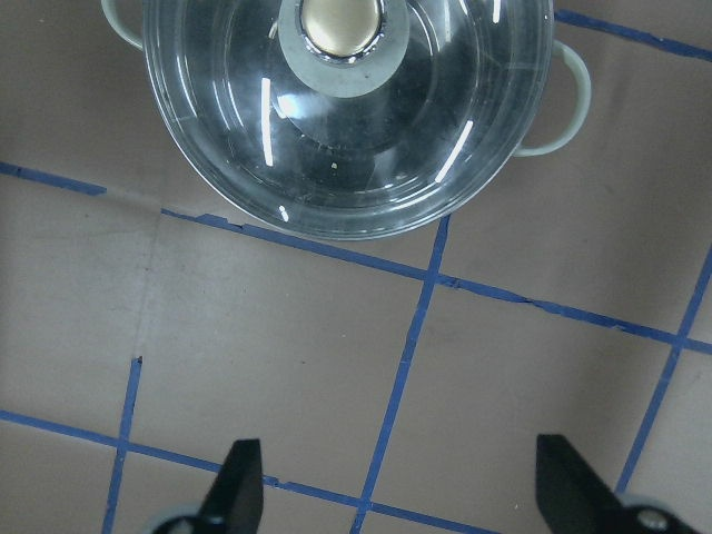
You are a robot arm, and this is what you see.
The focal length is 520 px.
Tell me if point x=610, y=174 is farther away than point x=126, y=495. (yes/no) no
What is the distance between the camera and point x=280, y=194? 34.0 cm
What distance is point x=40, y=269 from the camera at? 47.5 cm
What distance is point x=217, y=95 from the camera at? 35.3 cm
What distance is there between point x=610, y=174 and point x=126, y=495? 54.9 cm
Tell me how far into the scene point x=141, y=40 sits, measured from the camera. 32.1 cm
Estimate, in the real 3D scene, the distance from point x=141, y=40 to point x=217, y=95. 5.5 cm
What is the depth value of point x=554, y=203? 45.0 cm
